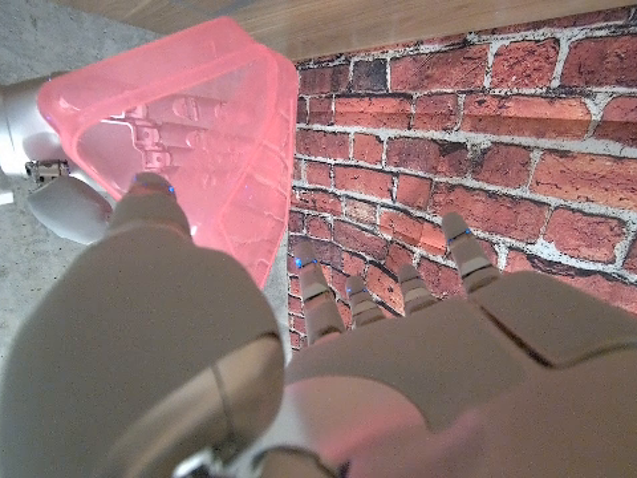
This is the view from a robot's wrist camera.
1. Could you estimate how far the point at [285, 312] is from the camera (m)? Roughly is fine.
About 1.05 m.
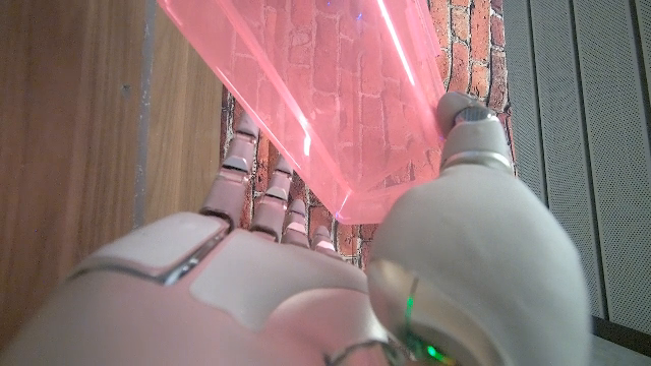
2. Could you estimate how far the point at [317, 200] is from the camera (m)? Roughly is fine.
About 0.59 m.
